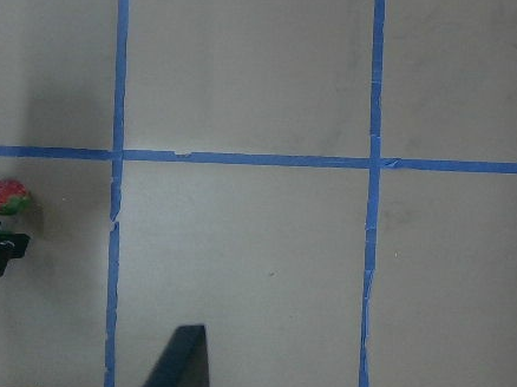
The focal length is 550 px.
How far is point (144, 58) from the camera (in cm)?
51.7
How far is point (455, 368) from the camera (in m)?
0.518
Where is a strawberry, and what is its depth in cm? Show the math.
Location: (8, 196)
Edges: (1, 181), (17, 212)
Size in pixels = √((17 - 1)² + (212 - 181)²) = 35 px
Physical size ≈ 3.4 cm
Depth = focal length · physical size / size in pixels = 550 · 3.4 / 35 = 53.4 cm
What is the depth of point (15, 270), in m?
0.524
